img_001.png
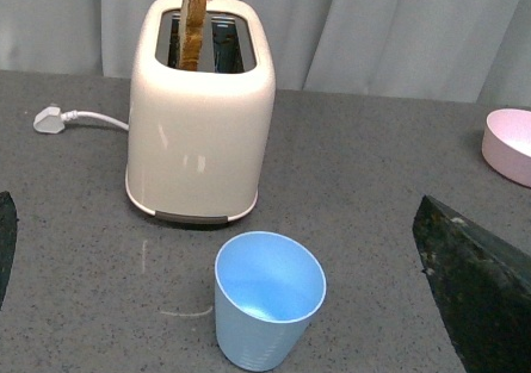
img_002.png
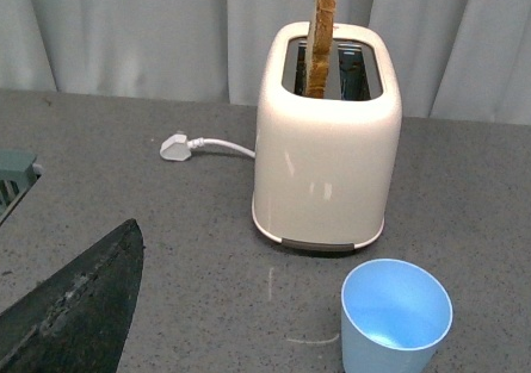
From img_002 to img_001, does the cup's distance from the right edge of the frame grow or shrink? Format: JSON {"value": "grow"}
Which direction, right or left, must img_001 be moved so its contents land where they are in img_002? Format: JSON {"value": "right"}
